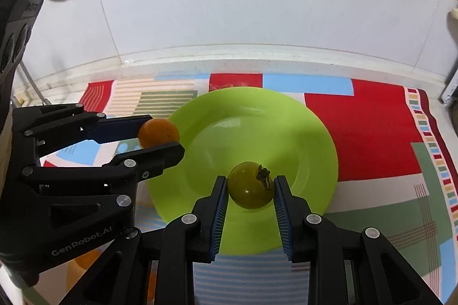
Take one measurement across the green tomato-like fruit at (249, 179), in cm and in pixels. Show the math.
Physical span ≈ 2.8 cm
Edges: (246, 161), (254, 208)
Apparent span = √((254 − 246)² + (208 − 161)²) = 48 px
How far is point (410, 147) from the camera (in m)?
0.237
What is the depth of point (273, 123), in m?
0.256
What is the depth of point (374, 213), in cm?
18.1
